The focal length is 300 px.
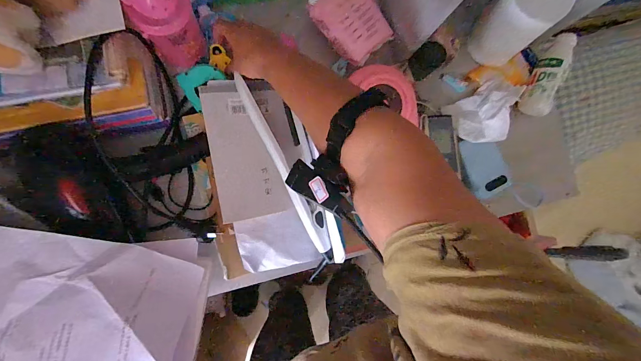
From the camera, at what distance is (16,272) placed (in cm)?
31.6

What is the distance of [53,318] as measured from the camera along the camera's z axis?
0.305 meters

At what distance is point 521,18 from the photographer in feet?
1.592

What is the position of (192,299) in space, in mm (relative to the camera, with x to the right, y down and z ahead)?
(-148, 138, 345)

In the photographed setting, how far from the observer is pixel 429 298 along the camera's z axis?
17.4cm

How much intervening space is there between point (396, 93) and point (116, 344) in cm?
45.5

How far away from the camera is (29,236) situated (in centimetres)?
33.0

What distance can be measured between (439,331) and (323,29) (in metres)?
0.442

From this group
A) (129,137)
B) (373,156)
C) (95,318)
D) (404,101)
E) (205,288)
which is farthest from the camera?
(404,101)

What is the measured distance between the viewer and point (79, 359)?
0.967ft

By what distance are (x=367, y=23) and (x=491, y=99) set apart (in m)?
0.229

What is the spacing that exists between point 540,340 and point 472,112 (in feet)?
1.445

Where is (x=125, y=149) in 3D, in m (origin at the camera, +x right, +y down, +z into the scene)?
(-0.263, -0.042, 0.401)

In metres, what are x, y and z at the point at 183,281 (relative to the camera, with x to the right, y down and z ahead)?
(-0.162, 0.121, 0.353)

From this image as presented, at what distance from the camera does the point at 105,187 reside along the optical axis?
38.7 cm

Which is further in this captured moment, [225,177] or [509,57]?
[509,57]

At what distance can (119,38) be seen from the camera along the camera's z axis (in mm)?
362

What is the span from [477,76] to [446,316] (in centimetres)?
52.3

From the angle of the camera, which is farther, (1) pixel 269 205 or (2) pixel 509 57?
(2) pixel 509 57

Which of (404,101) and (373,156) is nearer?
(373,156)

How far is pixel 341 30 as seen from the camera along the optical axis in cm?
46.3

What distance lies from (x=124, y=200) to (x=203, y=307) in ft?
0.598

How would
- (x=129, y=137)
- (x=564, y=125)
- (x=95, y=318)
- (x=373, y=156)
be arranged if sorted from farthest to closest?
1. (x=564, y=125)
2. (x=129, y=137)
3. (x=95, y=318)
4. (x=373, y=156)
